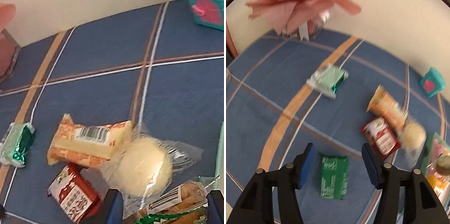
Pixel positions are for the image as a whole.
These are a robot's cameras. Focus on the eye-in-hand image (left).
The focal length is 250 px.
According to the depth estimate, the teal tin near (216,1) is 26.3 centimetres from the camera.
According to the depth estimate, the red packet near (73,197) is 25.1 centimetres from the camera.
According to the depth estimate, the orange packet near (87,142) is 26.7 centimetres from the camera.
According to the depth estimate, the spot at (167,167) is 21.1 centimetres from the camera.
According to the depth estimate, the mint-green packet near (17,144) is 34.4 centimetres from the camera.
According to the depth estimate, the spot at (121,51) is 37.2 centimetres from the camera.
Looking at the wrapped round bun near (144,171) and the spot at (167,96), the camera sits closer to the wrapped round bun near (144,171).
